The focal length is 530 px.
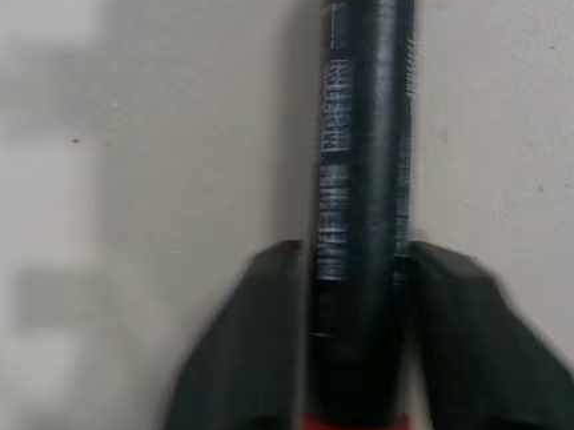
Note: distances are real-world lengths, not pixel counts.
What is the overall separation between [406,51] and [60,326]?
9.1 centimetres

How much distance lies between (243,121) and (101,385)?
0.06 m

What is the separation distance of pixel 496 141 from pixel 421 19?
3.0 cm

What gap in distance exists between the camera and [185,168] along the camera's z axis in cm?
11.3

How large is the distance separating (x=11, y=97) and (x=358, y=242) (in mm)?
88

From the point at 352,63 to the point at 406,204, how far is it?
2.7 centimetres

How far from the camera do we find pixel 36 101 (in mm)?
121

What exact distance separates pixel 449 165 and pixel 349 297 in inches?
1.47

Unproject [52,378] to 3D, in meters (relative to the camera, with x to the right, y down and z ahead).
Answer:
(-0.050, 0.035, 0.115)

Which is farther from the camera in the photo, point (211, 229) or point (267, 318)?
point (211, 229)

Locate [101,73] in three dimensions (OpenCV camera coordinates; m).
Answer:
(-0.041, -0.031, 0.119)

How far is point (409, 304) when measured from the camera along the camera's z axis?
8.9cm

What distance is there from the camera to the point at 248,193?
0.11 m

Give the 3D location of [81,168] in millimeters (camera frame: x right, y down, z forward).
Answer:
(-45, -10, 117)

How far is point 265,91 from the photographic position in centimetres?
11.0

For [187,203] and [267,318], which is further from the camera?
[187,203]

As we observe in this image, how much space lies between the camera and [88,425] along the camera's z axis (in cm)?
11.2

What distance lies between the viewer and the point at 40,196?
0.390 feet

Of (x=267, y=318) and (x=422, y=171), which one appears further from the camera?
(x=422, y=171)

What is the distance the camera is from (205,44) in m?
0.11

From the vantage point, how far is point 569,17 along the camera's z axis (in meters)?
0.10
